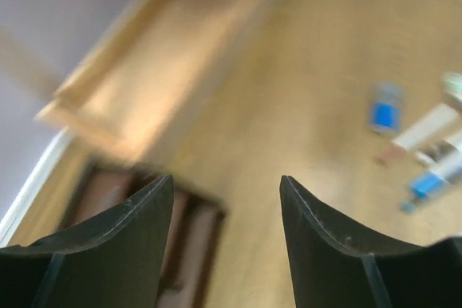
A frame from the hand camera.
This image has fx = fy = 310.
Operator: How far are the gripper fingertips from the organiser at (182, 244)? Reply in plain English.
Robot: 24.2 cm, roughly.
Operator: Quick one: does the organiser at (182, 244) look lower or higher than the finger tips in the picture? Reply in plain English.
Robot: The organiser at (182, 244) is lower in the picture.
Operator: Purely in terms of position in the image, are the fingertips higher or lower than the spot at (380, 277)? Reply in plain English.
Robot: The fingertips are higher in the image.
